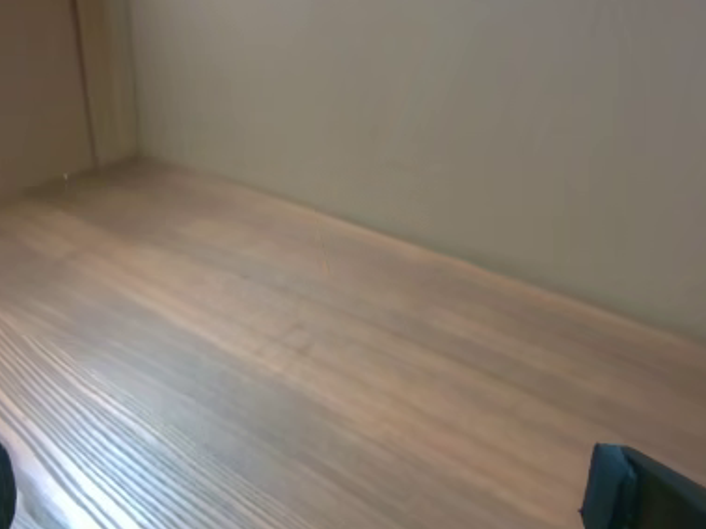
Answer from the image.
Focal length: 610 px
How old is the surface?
I can't tell its age from the photo.
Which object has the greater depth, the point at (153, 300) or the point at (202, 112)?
For the point at (153, 300) versus the point at (202, 112), the deeper object is the point at (202, 112).
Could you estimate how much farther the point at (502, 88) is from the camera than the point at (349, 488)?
Seen from the camera, the point at (502, 88) lies further off than the point at (349, 488) by about 25.5 cm.
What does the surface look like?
It is a brown surface with a visible wood grain.
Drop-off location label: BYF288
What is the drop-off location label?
The drop-off location label is BYF288.
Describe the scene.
A brown wood-grain surface stretches across the view, with a plain greyish-beige vertical panel behind it. Light reflects off the grain at the lower left, and dark gripper tips show at the bottom corners. No loose objects are clearly visible on the surface.
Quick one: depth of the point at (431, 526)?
From where the picture was taken, the point at (431, 526) is about 53.2 cm away.
